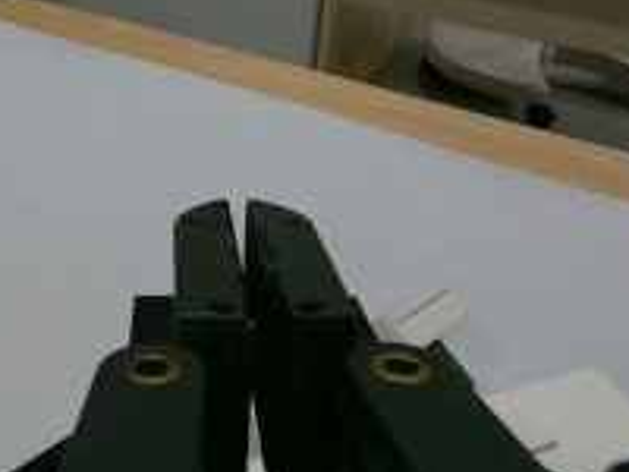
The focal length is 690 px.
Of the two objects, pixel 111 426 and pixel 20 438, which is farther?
pixel 20 438

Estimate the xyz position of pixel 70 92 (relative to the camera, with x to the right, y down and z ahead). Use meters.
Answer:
(-0.153, -0.091, 0.411)

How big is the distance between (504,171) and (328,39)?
3.651 ft

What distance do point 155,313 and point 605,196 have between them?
32.9 centimetres

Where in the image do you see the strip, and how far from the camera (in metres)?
(423, 316), 0.236 metres

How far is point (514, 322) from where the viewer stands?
0.291 metres

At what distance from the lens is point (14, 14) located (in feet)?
1.799

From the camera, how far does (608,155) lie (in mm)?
438

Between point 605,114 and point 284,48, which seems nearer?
point 284,48

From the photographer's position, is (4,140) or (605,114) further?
(605,114)

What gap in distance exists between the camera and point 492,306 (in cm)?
29.6

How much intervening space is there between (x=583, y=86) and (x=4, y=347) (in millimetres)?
1824

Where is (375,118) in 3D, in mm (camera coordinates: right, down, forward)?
(37, -75, 447)

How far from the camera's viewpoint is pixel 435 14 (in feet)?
4.500

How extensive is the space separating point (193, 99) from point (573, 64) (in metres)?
1.642

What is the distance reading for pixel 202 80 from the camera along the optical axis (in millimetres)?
435

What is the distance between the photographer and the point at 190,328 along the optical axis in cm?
7.5

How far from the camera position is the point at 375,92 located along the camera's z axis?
483mm
